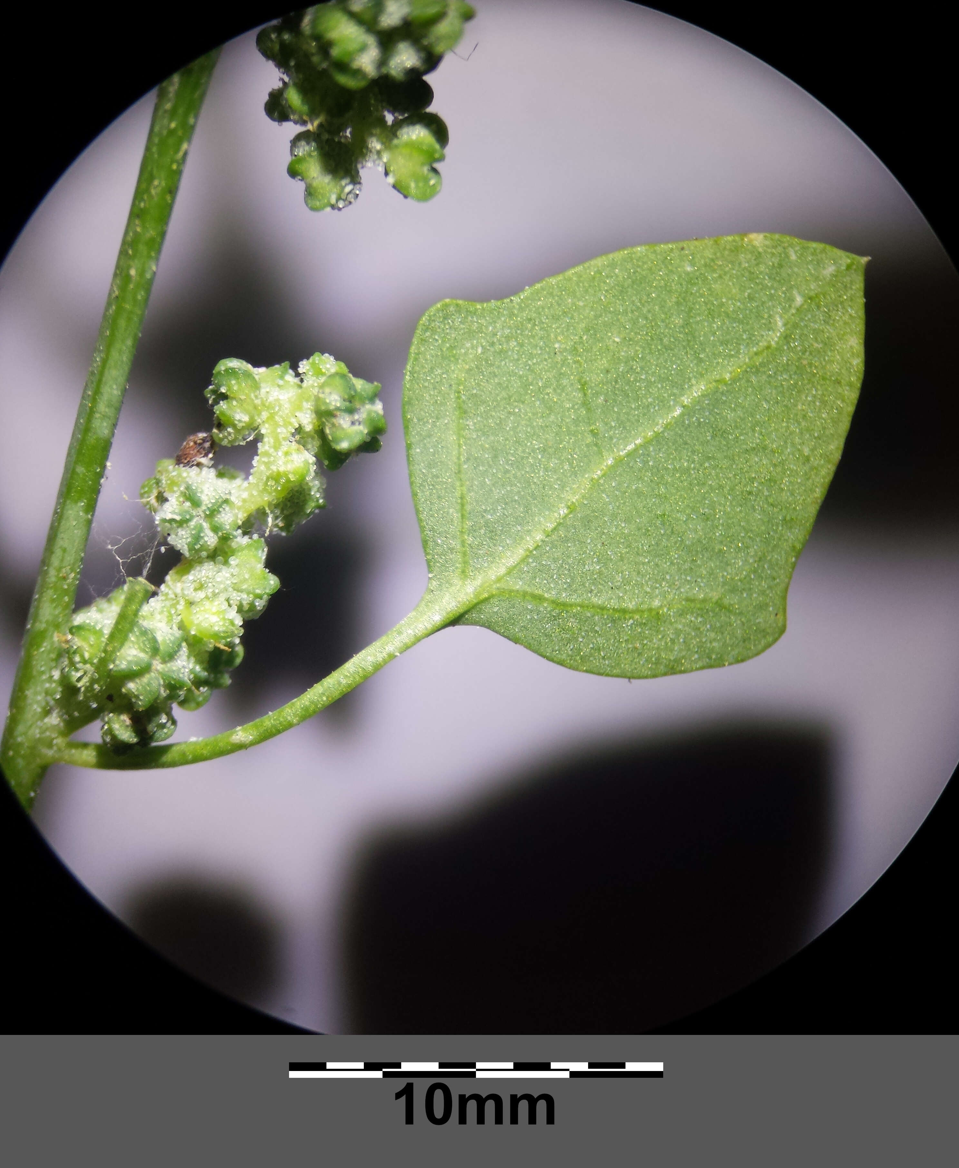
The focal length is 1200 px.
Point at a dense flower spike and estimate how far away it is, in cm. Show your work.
Location: (215, 545)
Edges: (103, 738), (331, 356)
Apparent size = sqrt((331 - 103)^2 + (738 - 356)^2) = 445 px
Actual size: about 1.1 cm
Distance = focal length * actual size / apparent size = 1200 * 1.1 / 445 = 3.0 cm
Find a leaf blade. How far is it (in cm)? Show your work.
Location: (635, 448)
Edges: (432, 585), (860, 274)
Apparent size = sqrt((860 - 432)^2 + (585 - 274)^2) = 529 px
Actual size: about 1.5 cm
Distance = focal length * actual size / apparent size = 1200 * 1.5 / 529 = 3.4 cm
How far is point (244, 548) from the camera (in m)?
0.03
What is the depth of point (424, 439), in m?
0.03
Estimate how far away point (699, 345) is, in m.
0.03
